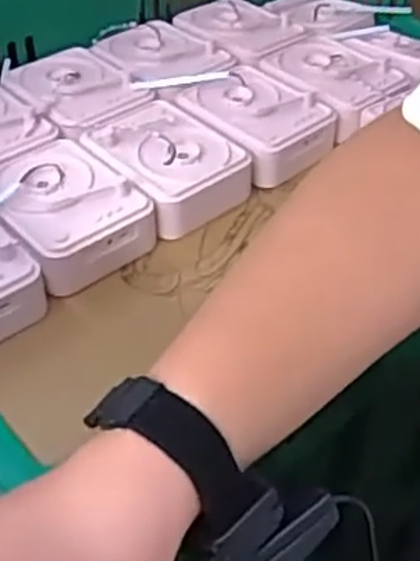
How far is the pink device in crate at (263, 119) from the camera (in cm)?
73.1
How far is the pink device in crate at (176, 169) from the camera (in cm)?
67.5
